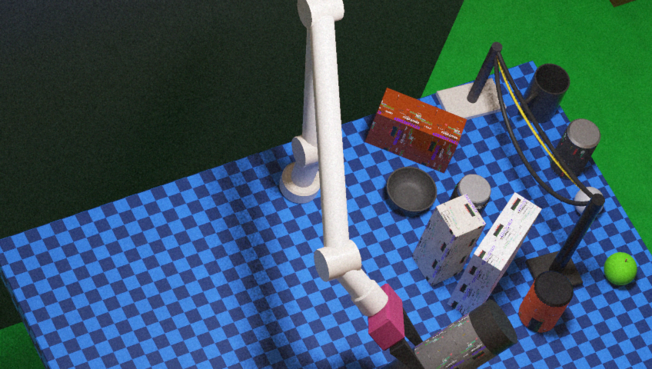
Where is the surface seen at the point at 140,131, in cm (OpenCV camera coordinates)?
(-36.6, -10.4, 466.7)

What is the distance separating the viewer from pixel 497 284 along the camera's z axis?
4376 mm

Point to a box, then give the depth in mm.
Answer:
(448,239), 4214 mm

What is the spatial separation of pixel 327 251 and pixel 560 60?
6.593ft

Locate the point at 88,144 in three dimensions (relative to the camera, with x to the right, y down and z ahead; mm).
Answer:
(-462, -77, 4609)

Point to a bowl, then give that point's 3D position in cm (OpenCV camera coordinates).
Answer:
(411, 189), at (16.1, 0.9, 443.9)

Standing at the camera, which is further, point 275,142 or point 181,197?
point 275,142

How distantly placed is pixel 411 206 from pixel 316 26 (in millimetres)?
514

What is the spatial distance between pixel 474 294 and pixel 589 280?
10.82 inches

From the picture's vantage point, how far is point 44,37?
4175mm

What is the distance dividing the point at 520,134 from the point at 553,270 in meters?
0.315

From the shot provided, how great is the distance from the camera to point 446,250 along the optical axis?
4.237 metres

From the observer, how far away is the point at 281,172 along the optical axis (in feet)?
14.447

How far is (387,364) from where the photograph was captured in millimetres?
4107

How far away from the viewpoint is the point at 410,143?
174.47 inches

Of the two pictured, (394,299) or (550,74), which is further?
(550,74)

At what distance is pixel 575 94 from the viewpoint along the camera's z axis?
580.4 cm

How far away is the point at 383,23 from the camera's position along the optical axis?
476.8cm

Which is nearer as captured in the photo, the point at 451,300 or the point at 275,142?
the point at 451,300
